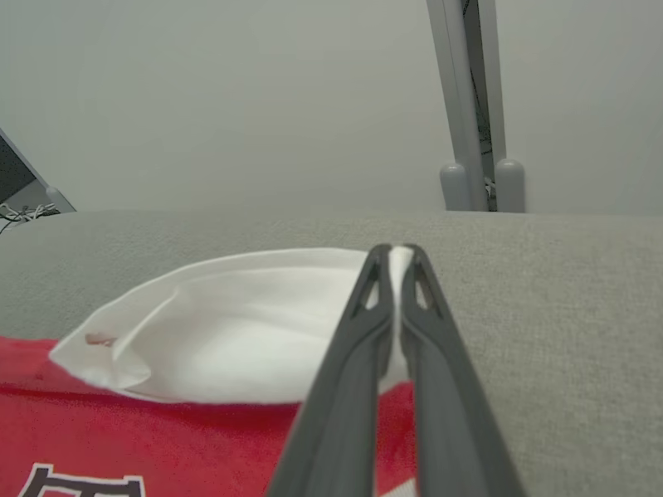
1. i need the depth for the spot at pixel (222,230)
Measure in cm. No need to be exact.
38
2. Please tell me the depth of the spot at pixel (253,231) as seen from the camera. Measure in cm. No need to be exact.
36
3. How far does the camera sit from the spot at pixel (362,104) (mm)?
555
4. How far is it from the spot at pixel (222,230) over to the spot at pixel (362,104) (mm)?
287
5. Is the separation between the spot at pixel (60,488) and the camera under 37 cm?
yep
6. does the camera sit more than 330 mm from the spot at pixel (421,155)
yep
